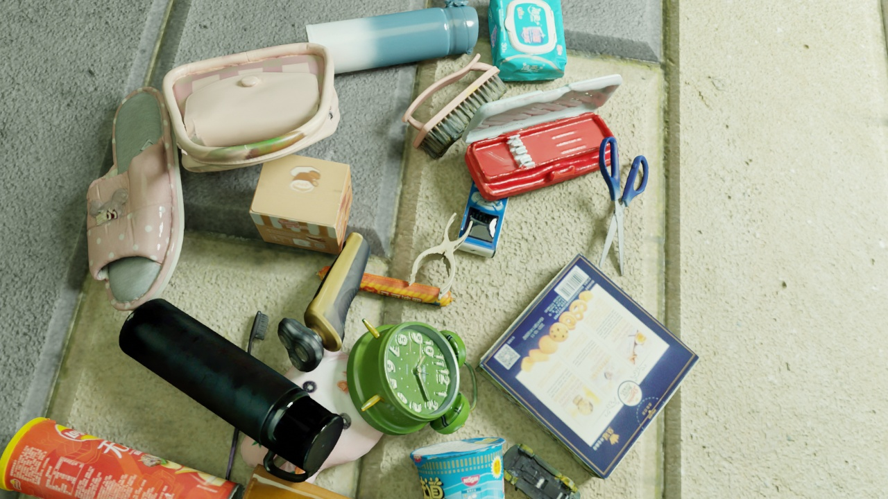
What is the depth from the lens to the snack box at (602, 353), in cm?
71.7
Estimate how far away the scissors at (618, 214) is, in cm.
78.2
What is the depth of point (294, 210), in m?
0.68
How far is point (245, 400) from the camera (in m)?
0.60
